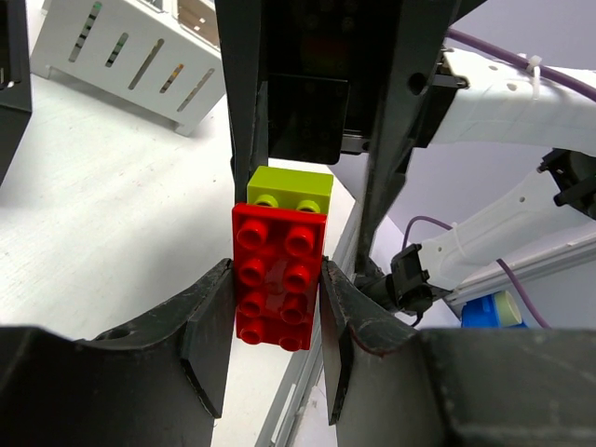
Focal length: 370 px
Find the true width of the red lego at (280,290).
3.0 cm.
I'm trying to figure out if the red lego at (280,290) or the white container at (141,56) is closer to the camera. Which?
The red lego.
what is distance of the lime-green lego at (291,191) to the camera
13.3 cm.
